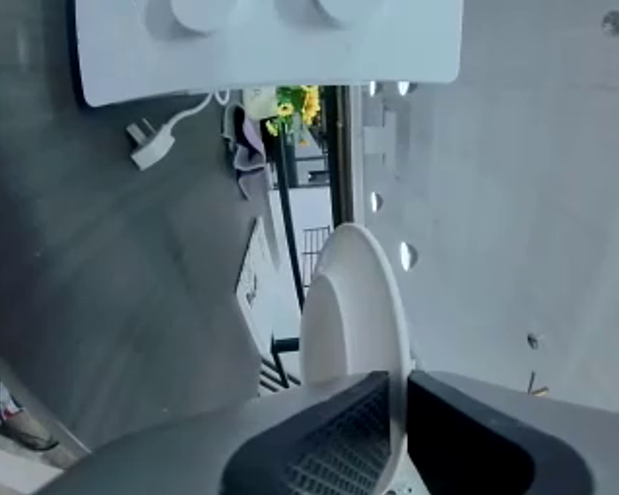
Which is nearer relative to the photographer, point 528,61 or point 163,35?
point 163,35

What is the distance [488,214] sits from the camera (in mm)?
3843

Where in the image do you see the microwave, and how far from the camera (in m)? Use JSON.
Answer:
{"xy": [268, 10], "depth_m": 0.140}

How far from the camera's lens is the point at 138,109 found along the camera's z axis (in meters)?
0.253

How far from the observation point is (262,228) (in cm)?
75.6

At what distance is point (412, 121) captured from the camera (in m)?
5.566

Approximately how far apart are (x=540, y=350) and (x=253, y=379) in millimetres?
4056

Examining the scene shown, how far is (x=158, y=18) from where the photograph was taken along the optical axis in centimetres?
14.1

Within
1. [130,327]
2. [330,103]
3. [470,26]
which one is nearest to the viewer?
[130,327]

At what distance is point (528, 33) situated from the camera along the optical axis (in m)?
2.258

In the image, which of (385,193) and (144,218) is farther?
(385,193)

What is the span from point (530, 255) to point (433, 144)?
2902mm

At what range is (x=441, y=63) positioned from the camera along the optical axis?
0.148 meters

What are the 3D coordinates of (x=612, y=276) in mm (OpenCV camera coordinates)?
(2836, 339, 1851)

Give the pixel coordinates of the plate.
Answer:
(346, 309)

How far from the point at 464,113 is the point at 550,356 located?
3835 mm

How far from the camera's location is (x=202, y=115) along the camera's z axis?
413 mm

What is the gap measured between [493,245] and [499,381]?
211.3cm

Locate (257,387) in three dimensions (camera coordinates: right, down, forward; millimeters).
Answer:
(-112, 274, 571)
